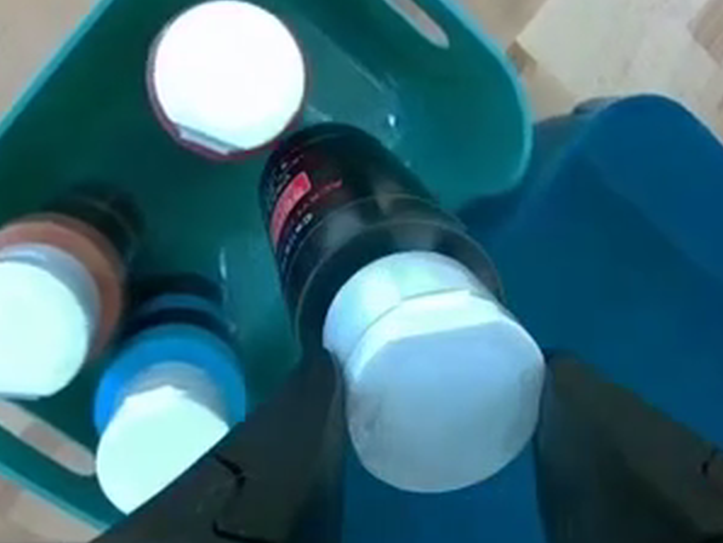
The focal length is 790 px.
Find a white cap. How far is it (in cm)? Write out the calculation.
Position in the image: (229, 71)
Edge pixels: (149, 77), (304, 77)
Apparent span = 304 − 149 = 155 px
Physical span ≈ 2.7 cm
Depth = focal length × physical span ÷ apparent span = 790 × 2.7 ÷ 155 = 13.8 cm
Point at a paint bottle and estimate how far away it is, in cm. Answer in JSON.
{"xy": [391, 287], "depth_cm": 10.6}
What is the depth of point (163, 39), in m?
0.14
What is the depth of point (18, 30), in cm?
22.4
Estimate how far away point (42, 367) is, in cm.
14.2
